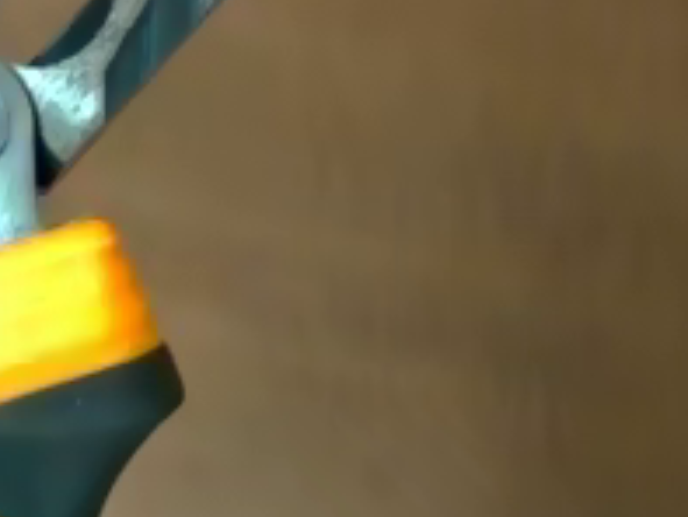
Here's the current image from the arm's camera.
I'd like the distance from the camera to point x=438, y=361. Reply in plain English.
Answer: The camera's distance to point x=438, y=361 comes out to 29.6 cm.
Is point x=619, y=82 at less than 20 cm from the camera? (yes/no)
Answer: No
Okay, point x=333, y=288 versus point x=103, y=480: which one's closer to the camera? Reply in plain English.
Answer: Out of point x=333, y=288 and point x=103, y=480, closest to the camera is point x=103, y=480.
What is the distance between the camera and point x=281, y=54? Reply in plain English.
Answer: The distance from the camera to point x=281, y=54 is 27.9 cm.
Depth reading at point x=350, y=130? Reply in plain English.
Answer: The camera's distance to point x=350, y=130 comes out to 28.6 cm.
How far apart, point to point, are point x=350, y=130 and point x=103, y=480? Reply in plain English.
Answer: As the crow flies, point x=350, y=130 to point x=103, y=480 is 20.7 cm.
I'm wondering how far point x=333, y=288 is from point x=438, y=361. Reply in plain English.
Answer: The real-world distance between point x=438, y=361 and point x=333, y=288 is approximately 3.3 cm.
